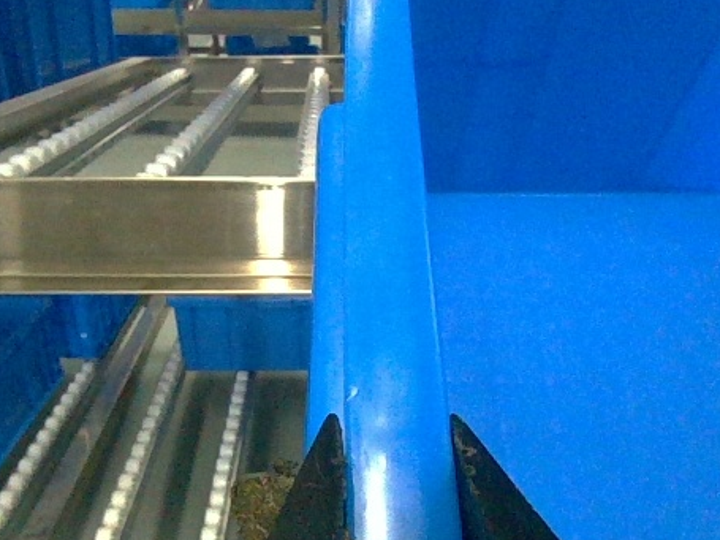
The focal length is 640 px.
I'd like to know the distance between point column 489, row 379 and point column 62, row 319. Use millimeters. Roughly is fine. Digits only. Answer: 975
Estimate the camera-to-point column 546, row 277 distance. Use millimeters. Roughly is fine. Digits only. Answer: 292
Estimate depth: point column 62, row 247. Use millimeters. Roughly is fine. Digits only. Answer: 533
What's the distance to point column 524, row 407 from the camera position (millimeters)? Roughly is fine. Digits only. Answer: 254
